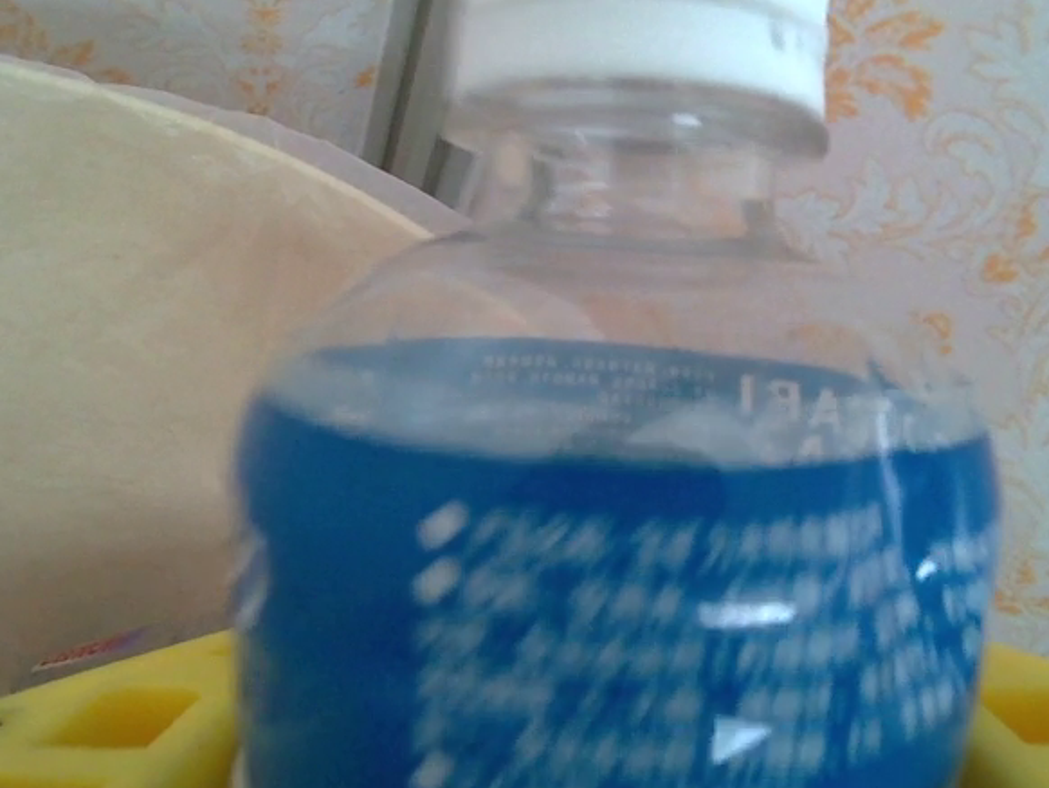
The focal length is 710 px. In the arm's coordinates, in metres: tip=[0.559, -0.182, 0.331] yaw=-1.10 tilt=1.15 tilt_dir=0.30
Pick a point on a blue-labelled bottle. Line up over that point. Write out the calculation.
Blue-labelled bottle: at (619, 491)
Where the gripper would land: (586, 641)
Error right in the picture ~ -0.014 m (measured in the arm's xy plane; from this camera angle, the point appears right of the landing spot)
Error up in the picture ~ -0.003 m
Picture right, in the arm's axes = (cos(yaw), sin(yaw)) = (cos(-1.10), sin(-1.10)) = (0.454, -0.891)
Picture up, in the arm's axes = (-sin(yaw), cos(yaw)) = (0.891, 0.454)
Move = error right * picture right + error up * picture up = -0.014 * (0.454, -0.891) + (-0.003) * (0.891, 0.454) = (-0.009, 0.011) m
New position = tip + move = (0.559, -0.182) + (-0.009, 0.011) = (0.550, -0.171) m
Length of the move = sqrt((-0.009)**2 + 0.011**2) = 0.014 m
Already lined up (within 0.02 m)? 0.014 < 0.02, so yes
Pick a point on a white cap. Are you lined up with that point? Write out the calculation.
White cap: at (682, 17)
Where the gripper would land: (586, 641)
Error right in the picture ~ -0.010 m (measured in the arm's xy plane; from this camera angle, the point appears right of the landing spot)
Error up in the picture ~ 0.056 m
Picture right, in the arm's axes = (cos(yaw), sin(yaw)) = (cos(-1.10), sin(-1.10)) = (0.454, -0.891)
Picture up, in the arm's axes = (-sin(yaw), cos(yaw)) = (0.891, 0.454)
Move = error right * picture right + error up * picture up = -0.010 * (0.454, -0.891) + 0.056 * (0.891, 0.454) = (0.045, 0.034) m
New position = tip + move = (0.559, -0.182) + (0.045, 0.034) = (0.604, -0.148) m
Length of the move = sqrt(0.045**2 + 0.034**2) = 0.056 m
Lined up (within 0.02 m)? 0.056 >= 0.02, so no
